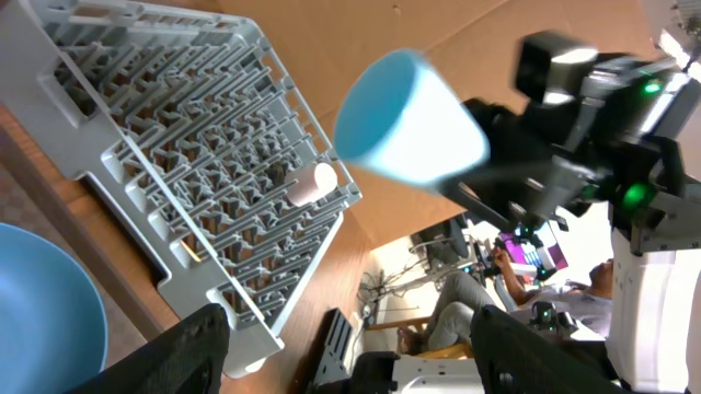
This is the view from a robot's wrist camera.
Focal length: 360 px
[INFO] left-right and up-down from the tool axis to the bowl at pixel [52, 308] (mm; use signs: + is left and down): (270, 156)
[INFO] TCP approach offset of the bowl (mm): 169
